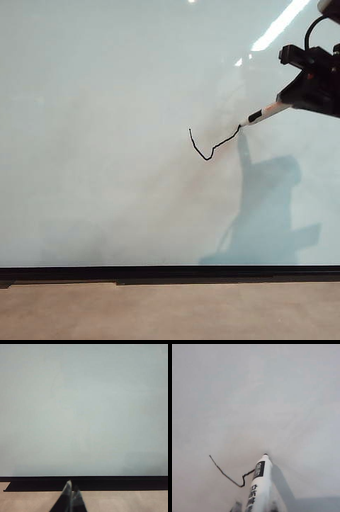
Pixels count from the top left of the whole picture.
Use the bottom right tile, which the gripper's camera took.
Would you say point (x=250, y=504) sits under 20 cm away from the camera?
yes

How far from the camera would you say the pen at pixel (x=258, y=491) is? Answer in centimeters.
11.1 cm

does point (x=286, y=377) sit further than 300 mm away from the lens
no

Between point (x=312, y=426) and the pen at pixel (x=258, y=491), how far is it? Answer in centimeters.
7.5 cm

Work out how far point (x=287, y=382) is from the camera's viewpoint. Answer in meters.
0.148 m

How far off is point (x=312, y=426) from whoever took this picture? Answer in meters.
0.155 m

